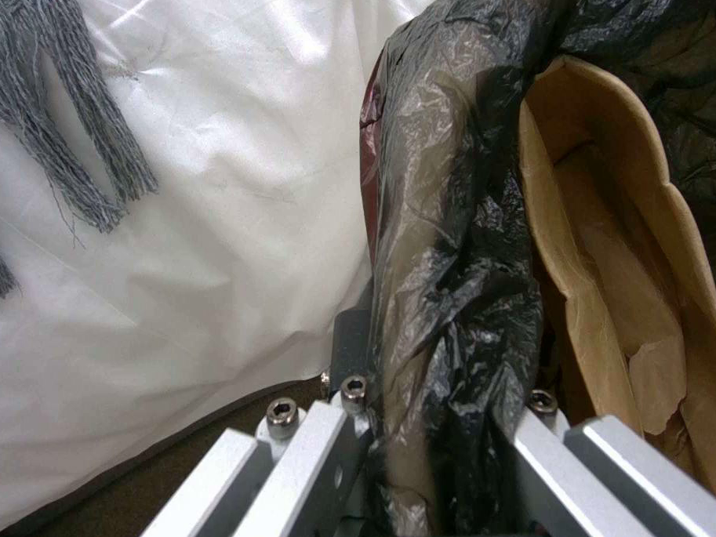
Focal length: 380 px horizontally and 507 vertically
I need to know which is nearer the camera, pixel (94, 32) or pixel (29, 456). Pixel (94, 32) is in front.
Less than 400 mm between the lens and pixel (346, 180)? Yes.
closer one? pixel (115, 205) / pixel (583, 495) Pixel (583, 495) is closer.
Estimate depth: pixel (161, 54). About 227 mm.
I'm checking: pixel (357, 22) further than 300 mm from the camera? No.
From pixel (583, 495), how far is pixel (161, 54)? It comes to 258 mm.
